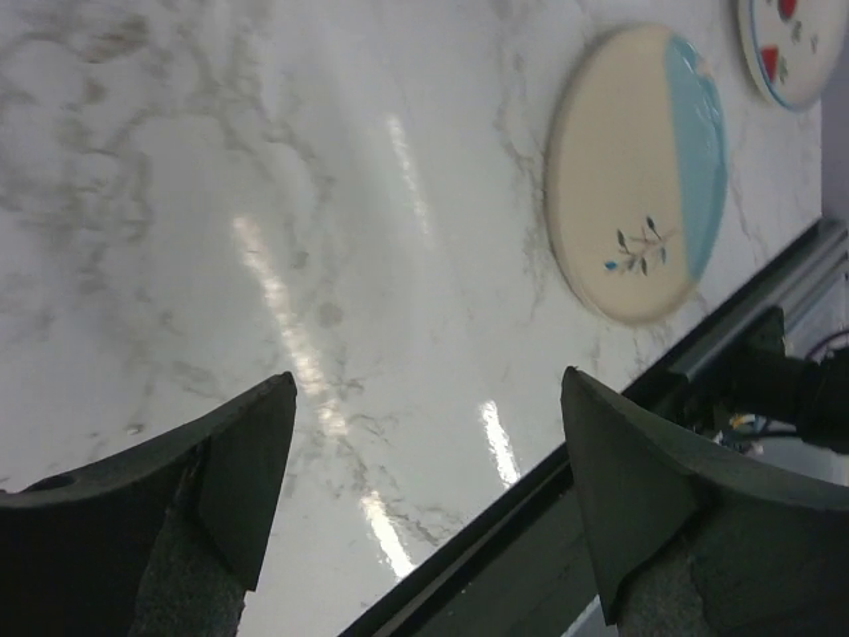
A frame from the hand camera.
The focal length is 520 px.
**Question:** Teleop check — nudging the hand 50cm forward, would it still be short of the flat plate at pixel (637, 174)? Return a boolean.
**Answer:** False

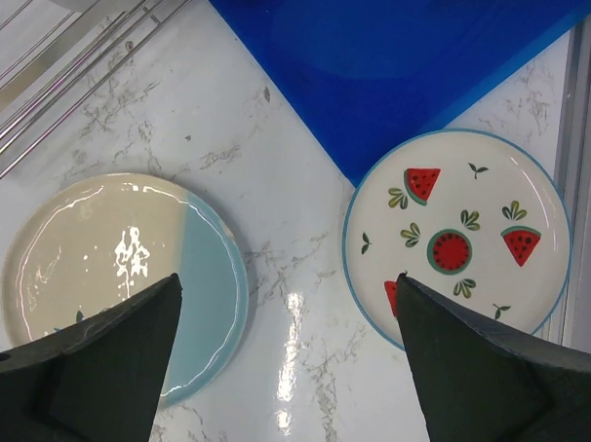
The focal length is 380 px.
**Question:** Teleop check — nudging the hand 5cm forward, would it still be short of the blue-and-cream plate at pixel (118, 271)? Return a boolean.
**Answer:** True

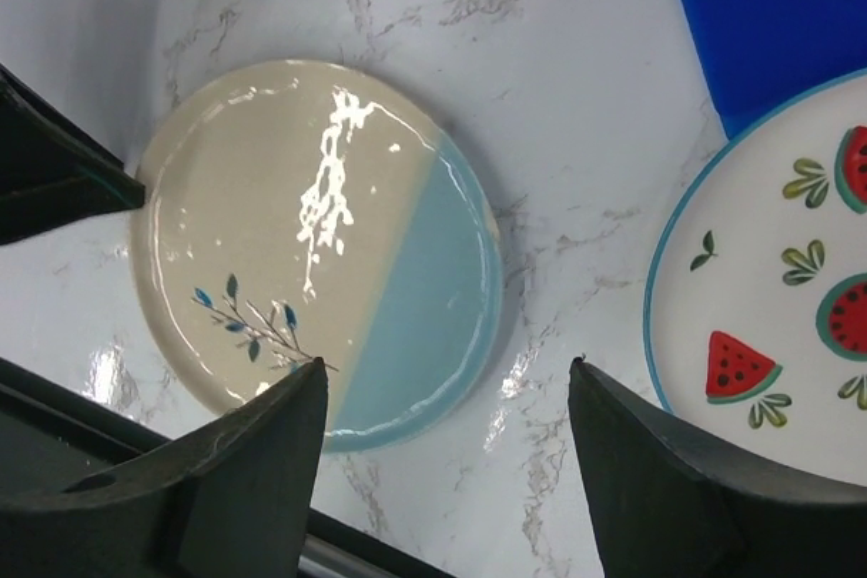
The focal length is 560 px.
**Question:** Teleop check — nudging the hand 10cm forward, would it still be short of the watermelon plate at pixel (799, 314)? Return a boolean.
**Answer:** False

